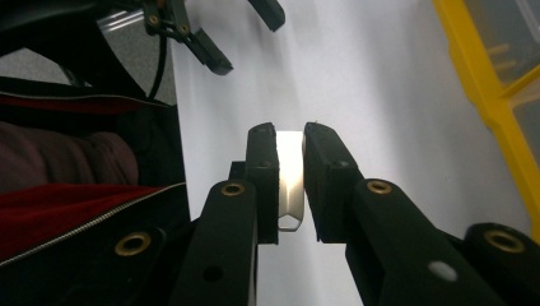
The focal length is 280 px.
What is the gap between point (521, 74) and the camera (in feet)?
0.635

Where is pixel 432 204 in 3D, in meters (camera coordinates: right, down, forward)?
(0.141, 0.045, 0.239)

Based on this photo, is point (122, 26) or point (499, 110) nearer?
point (499, 110)

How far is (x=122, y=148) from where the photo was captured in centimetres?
35.4

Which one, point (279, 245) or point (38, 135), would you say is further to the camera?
point (38, 135)

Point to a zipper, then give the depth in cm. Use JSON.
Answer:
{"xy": [88, 226], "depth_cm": 24.5}

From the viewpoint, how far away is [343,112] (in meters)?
0.274

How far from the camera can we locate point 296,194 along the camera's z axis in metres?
0.093

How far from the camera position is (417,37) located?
271 millimetres

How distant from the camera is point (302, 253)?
10.12 inches

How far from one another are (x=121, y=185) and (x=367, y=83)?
27.5cm

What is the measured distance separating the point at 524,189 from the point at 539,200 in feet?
0.040

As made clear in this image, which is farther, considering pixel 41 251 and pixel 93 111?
pixel 93 111

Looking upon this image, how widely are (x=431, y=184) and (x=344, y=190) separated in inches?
8.11

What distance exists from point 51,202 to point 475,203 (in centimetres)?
37.1

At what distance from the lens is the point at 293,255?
25.9cm

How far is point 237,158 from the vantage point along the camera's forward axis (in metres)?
0.291

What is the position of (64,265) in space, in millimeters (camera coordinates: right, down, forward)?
(-181, 100, 243)
